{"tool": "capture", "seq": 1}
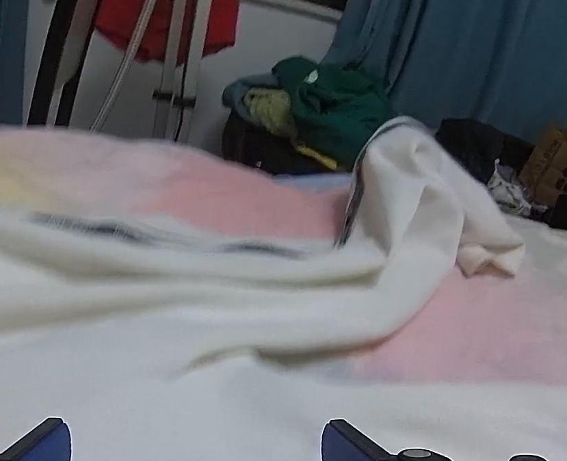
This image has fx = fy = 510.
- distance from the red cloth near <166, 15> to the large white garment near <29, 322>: 1.23 m.
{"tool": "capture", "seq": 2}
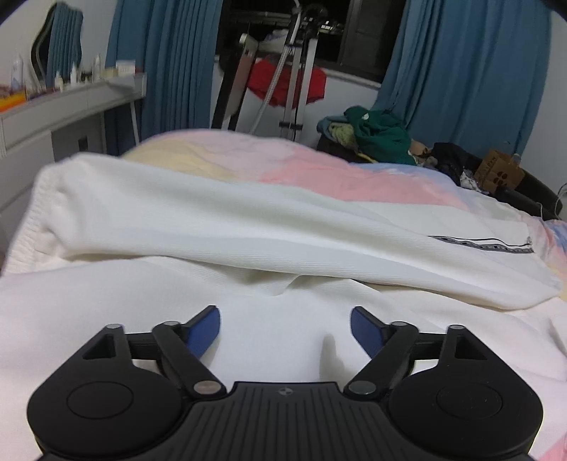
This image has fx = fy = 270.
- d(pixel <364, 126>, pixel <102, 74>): 1.60 m.
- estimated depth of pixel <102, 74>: 1.09 m.
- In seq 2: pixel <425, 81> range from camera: 1.29 m.
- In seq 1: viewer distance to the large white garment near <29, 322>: 0.29 m.
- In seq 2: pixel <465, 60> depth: 1.14 m.
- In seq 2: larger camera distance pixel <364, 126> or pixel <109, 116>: Pixel <109, 116>.
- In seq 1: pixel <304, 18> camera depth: 1.77 m.
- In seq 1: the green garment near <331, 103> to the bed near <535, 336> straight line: 1.08 m.
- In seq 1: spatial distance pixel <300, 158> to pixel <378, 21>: 0.66 m.
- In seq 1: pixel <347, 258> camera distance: 0.45 m.
